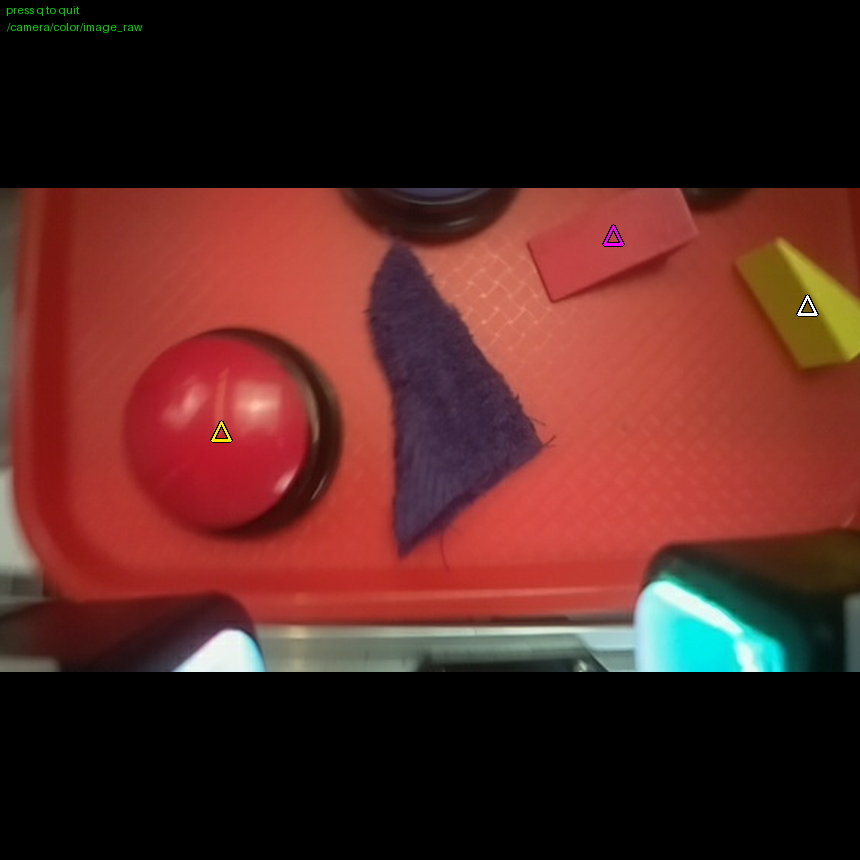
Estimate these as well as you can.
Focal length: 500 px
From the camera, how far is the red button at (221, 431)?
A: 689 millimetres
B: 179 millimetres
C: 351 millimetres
B

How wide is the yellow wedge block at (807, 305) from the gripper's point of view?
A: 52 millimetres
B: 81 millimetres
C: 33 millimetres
C

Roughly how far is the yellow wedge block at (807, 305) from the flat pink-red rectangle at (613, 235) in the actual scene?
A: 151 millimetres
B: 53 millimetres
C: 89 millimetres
C

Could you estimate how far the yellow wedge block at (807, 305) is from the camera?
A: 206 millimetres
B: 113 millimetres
A

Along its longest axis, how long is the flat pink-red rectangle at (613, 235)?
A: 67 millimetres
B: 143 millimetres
A

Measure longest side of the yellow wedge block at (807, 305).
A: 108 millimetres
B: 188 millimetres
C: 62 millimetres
C

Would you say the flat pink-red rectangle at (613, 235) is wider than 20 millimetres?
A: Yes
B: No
A

